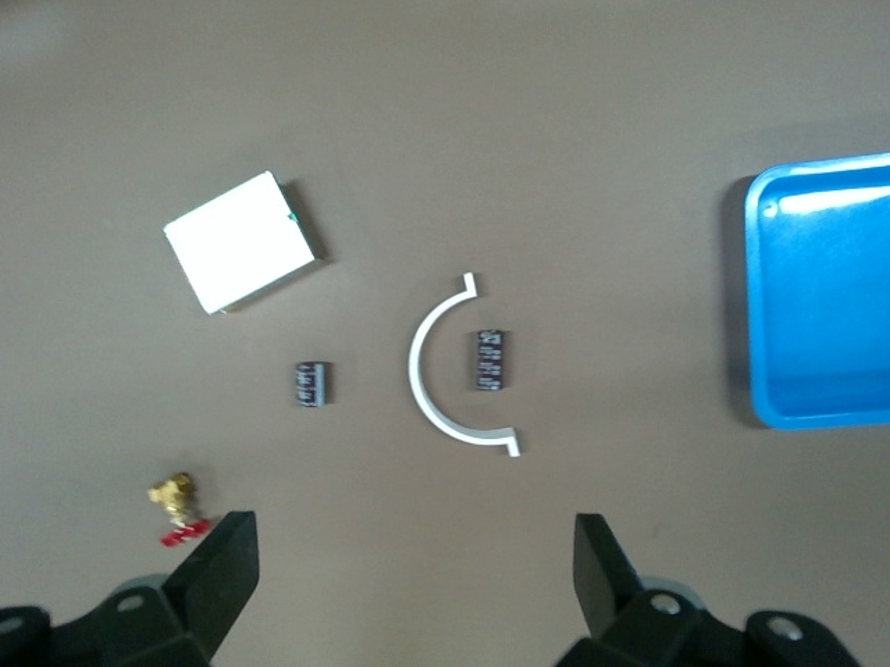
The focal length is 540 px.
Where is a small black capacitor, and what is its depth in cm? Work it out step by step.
Position in the image: (316, 382)
Edge pixels: (311, 361), (311, 406)
Size in the image = 406 - 361 = 45 px
Physical size ≈ 4.8 cm
Depth = focal length · physical size / size in the image = 540 · 4.8 / 45 = 57.6 cm
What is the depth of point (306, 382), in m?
0.575
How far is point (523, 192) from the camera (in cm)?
56.4
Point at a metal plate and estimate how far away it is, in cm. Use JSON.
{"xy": [241, 242], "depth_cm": 55.2}
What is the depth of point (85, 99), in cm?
58.4
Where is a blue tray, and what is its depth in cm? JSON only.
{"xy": [753, 307], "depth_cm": 53.1}
